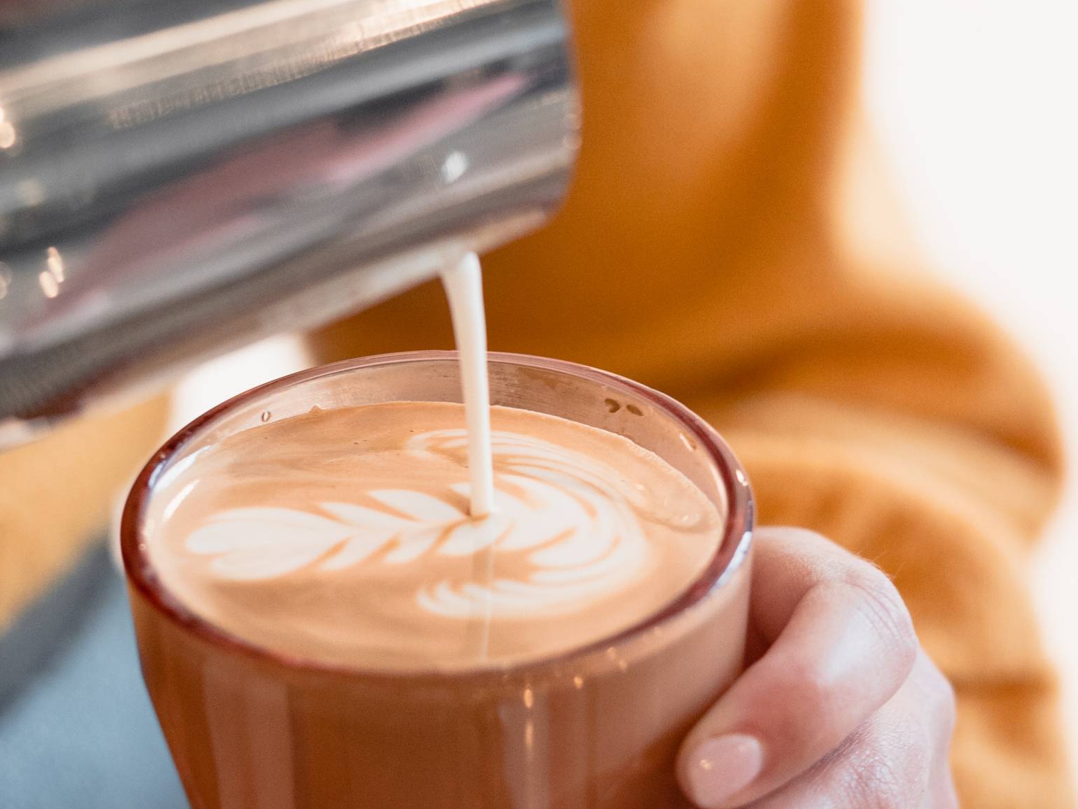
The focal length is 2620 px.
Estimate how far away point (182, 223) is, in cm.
30.2
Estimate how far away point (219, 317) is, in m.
0.311
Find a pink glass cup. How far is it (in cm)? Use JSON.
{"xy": [432, 776], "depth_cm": 34.0}
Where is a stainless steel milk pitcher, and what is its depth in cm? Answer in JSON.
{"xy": [126, 112], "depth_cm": 29.6}
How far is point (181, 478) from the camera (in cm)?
38.9
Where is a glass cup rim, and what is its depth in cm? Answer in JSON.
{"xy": [452, 677], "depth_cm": 33.3}
